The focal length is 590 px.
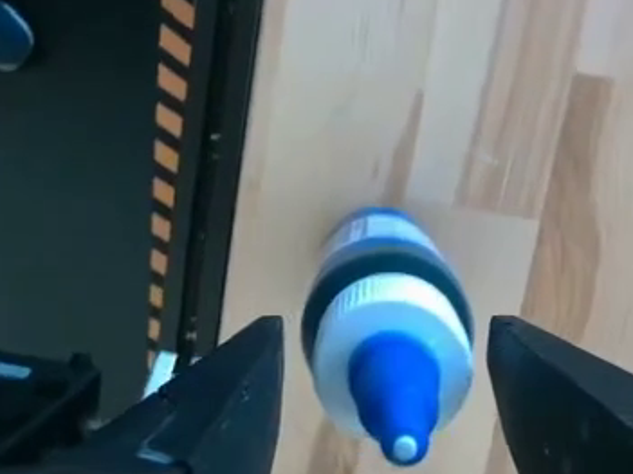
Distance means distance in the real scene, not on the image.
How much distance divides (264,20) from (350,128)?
4.1 centimetres

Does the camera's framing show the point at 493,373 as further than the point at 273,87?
No

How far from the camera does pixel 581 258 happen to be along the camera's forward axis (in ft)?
0.591

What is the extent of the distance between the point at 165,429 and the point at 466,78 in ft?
0.473

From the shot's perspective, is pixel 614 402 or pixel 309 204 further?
pixel 309 204

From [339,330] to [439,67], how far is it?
10.7 cm

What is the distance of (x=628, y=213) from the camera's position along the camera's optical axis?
177 millimetres

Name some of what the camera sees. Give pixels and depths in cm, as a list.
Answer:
- blue-tipped bottle (394,332): 9.5 cm

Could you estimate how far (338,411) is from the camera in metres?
0.099

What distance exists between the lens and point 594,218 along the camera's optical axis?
0.178m

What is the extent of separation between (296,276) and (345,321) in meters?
0.091

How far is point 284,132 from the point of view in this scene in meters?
0.182

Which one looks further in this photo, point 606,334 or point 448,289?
point 606,334

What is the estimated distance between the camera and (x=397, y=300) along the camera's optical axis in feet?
0.320

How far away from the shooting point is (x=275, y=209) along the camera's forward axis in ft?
0.610

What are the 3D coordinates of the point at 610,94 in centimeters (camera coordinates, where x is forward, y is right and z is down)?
(17.3, 8.8, -4.3)

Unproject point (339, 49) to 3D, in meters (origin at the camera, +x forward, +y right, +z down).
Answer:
(0.177, 0.007, -0.056)

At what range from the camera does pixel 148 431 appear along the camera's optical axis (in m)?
0.065
